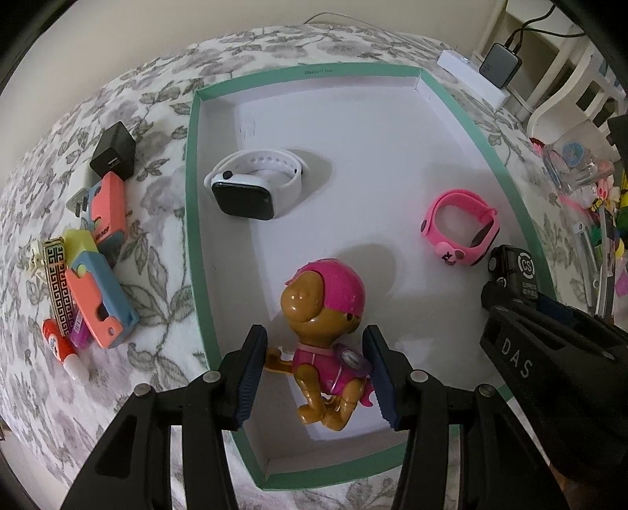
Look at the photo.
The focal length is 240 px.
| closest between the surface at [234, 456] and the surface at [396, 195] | The surface at [234, 456] |
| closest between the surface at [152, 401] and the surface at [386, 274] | The surface at [152, 401] |
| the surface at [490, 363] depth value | 123 mm |
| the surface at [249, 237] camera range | 143 mm |
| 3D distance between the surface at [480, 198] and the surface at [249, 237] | 159 mm |
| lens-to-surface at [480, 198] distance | 135 mm |
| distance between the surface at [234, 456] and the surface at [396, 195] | 200 mm |
